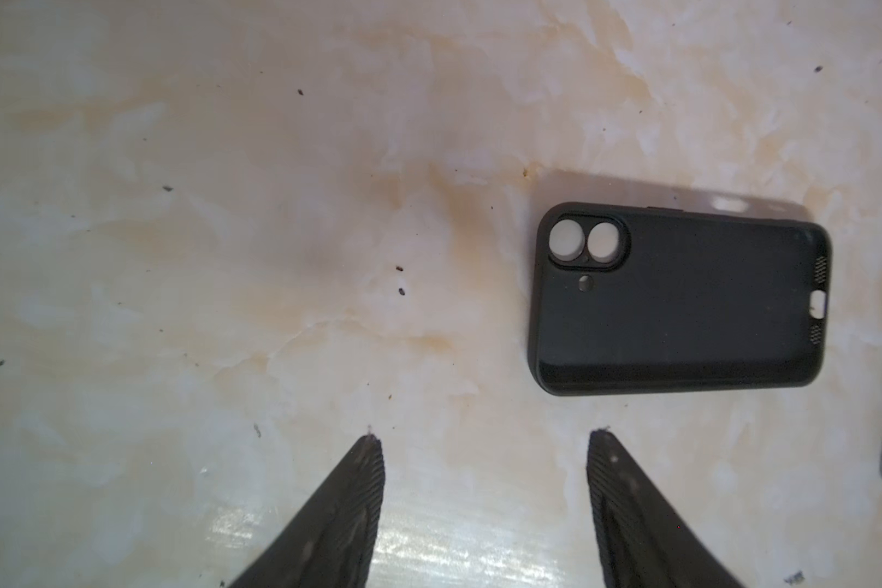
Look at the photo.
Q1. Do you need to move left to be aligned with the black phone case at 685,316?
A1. no

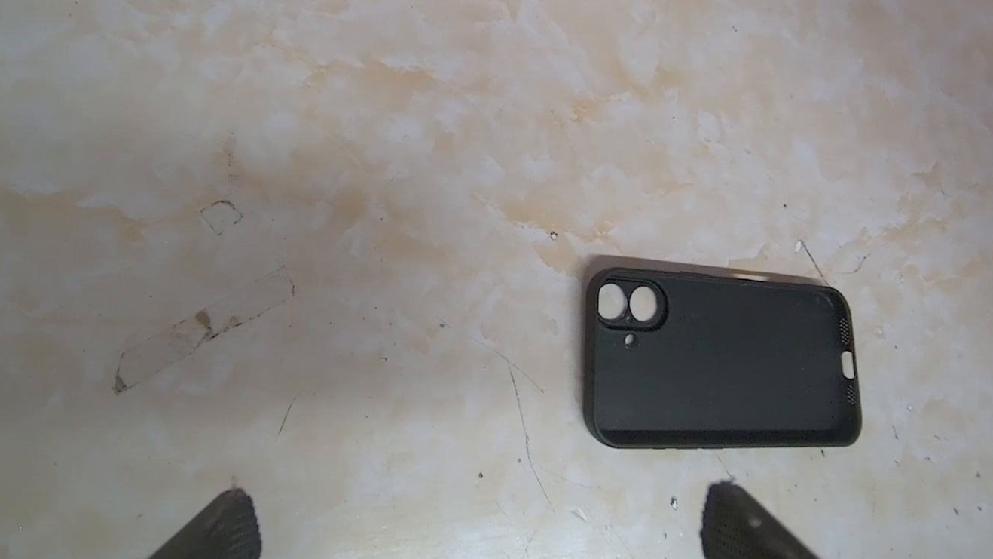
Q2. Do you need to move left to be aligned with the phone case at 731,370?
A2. no

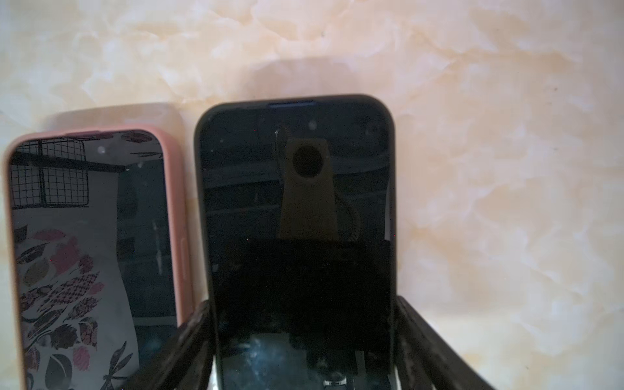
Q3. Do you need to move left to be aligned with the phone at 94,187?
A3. yes

